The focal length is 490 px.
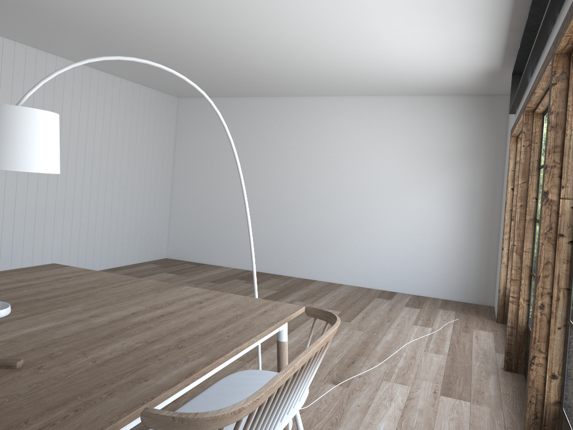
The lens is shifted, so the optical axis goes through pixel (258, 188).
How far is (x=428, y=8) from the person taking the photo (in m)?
3.80

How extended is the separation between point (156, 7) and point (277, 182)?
13.7ft

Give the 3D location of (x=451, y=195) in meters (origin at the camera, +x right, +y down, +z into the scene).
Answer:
(2.69, 0.09, 6.87)

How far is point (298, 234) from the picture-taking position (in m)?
7.76

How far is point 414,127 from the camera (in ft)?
23.3

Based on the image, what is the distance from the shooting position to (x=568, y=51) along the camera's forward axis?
2446mm

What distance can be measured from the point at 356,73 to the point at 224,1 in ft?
8.33

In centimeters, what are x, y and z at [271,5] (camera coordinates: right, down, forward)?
(11, -147, 398)

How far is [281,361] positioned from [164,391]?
126 cm

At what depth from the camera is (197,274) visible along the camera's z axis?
7.46m

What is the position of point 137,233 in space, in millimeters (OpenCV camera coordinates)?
(-1931, 729, 7964)

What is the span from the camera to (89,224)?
22.8ft

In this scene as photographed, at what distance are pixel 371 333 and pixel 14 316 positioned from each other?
366 centimetres

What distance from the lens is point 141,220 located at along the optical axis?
803 centimetres

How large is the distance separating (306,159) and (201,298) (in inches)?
205

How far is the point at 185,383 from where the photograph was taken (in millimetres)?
1611

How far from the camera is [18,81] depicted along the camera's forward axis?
18.8ft

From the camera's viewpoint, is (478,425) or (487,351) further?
(487,351)

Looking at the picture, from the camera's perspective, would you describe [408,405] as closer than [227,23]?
Yes

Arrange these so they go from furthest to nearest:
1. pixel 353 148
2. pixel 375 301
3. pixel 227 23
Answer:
1. pixel 353 148
2. pixel 375 301
3. pixel 227 23

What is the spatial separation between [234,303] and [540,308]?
1568 mm

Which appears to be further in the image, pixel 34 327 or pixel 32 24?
pixel 32 24

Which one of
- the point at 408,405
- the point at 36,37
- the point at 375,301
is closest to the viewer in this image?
the point at 408,405
